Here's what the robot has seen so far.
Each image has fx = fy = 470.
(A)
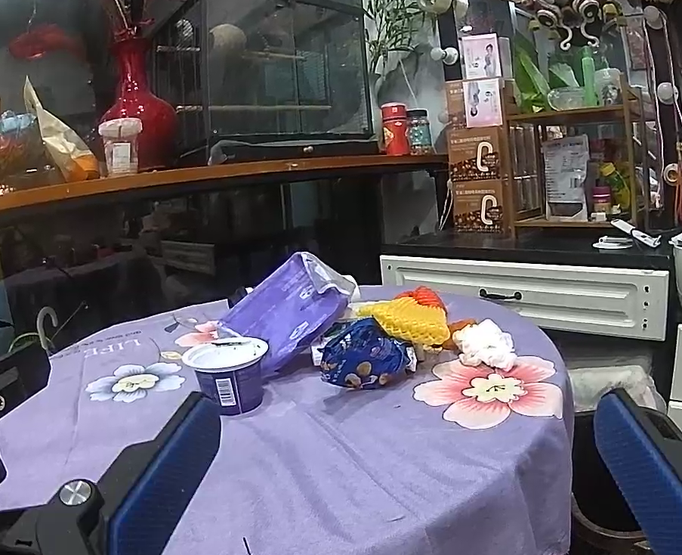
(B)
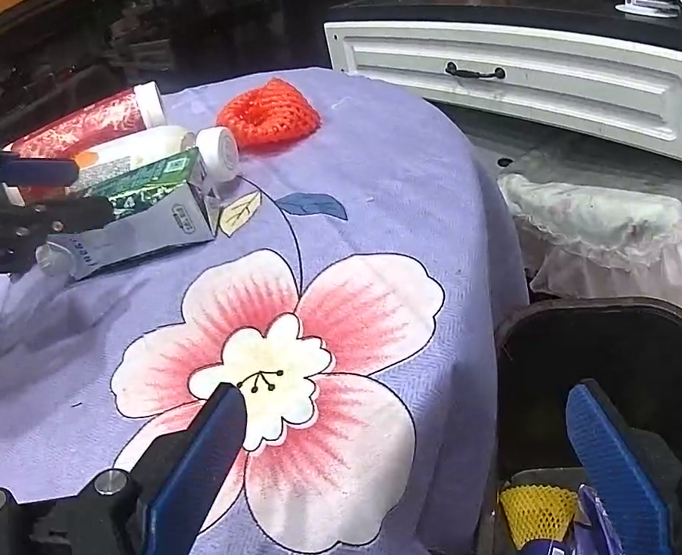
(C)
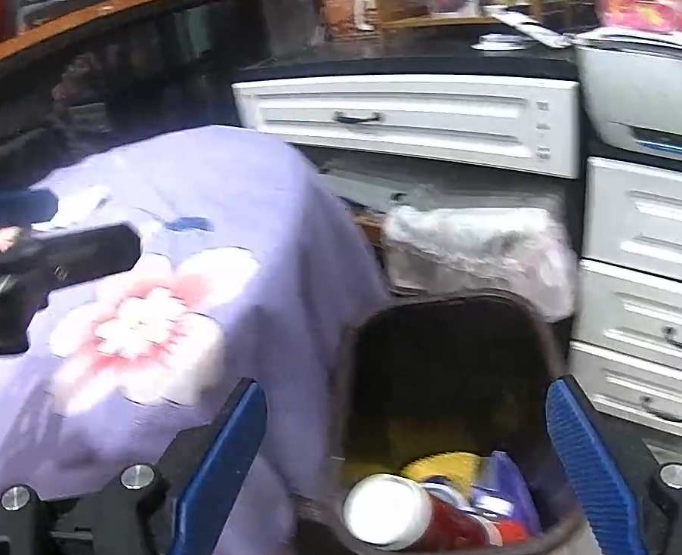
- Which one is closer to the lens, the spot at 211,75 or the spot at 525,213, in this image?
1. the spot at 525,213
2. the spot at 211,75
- 1. the spot at 525,213
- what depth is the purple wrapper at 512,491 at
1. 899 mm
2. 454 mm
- 2. 454 mm
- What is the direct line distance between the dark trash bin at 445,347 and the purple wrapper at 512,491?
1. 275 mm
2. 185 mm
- 2. 185 mm
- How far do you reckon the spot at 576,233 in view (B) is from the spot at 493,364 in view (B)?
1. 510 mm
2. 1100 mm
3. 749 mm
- 1. 510 mm
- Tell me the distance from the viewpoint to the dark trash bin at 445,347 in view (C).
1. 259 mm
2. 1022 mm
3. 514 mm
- 3. 514 mm
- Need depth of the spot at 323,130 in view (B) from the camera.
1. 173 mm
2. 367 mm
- 2. 367 mm
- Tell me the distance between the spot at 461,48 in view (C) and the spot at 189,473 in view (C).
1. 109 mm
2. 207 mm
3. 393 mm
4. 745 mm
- 4. 745 mm
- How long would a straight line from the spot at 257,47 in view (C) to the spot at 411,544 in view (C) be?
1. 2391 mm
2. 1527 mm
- 2. 1527 mm
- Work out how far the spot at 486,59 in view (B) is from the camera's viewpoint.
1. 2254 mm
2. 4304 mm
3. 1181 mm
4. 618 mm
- 4. 618 mm
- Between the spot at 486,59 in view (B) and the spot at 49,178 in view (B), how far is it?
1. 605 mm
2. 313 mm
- 1. 605 mm
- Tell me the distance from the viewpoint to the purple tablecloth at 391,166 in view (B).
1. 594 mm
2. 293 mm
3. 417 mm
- 2. 293 mm
